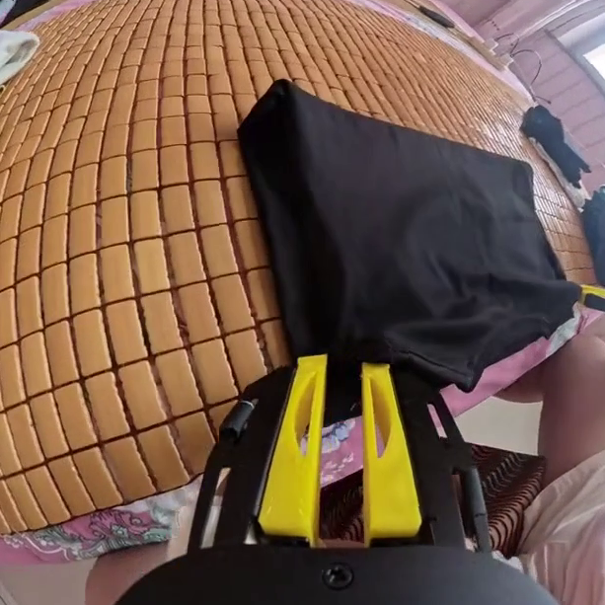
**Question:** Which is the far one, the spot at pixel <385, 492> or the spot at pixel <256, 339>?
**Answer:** the spot at pixel <256, 339>

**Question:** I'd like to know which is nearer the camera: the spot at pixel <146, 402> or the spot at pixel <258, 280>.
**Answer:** the spot at pixel <146, 402>

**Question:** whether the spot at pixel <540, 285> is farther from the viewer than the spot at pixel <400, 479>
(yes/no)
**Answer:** yes

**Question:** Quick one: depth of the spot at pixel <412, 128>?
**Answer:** approx. 31.5 cm

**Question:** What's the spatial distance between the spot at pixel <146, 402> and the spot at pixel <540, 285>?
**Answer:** approx. 42.7 cm

